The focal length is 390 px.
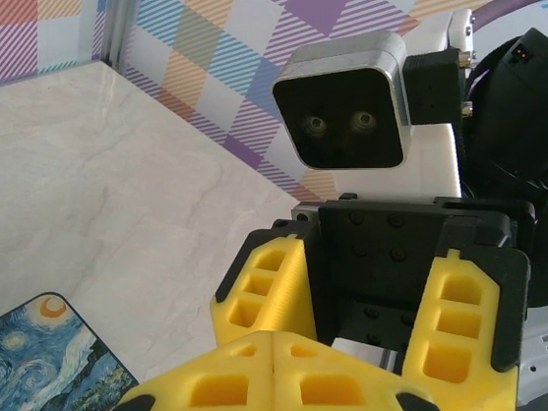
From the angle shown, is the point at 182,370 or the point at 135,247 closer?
the point at 182,370

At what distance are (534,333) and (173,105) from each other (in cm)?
72.8

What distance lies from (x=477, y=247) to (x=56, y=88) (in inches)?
27.82

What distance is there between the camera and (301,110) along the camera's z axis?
0.14 m

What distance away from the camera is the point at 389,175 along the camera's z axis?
15.5 cm

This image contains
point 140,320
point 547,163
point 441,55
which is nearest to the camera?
point 441,55

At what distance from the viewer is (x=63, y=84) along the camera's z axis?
658mm

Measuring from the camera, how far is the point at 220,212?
1.999ft

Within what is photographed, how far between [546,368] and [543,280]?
220 millimetres

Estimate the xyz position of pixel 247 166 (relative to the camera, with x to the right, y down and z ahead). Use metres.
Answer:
(-0.049, -0.072, 0.720)

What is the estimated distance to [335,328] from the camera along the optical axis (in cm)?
17.9

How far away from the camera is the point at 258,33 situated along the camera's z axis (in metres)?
0.67

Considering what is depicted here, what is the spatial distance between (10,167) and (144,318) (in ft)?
0.90

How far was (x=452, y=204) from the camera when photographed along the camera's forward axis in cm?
14.6

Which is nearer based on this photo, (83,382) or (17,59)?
(83,382)

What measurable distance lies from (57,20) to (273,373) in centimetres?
76.5

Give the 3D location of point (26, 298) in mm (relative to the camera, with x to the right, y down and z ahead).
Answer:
(-262, 98, 401)

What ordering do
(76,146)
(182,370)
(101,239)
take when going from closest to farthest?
(182,370) < (101,239) < (76,146)

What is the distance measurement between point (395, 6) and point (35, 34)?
0.57 m

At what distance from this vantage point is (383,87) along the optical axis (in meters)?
0.12

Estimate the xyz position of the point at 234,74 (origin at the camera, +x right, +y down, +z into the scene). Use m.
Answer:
(-0.074, -0.247, 0.726)

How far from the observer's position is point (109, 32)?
2.477ft

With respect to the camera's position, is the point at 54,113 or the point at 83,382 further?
the point at 54,113
